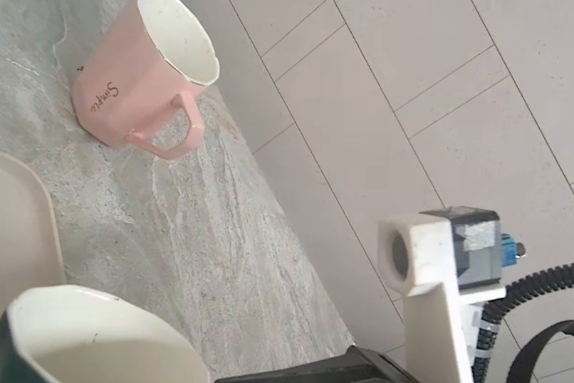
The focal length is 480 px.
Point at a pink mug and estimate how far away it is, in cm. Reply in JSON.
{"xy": [148, 73], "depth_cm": 35.4}
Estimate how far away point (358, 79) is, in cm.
62.5
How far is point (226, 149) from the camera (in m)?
0.580
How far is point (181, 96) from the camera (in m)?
0.367
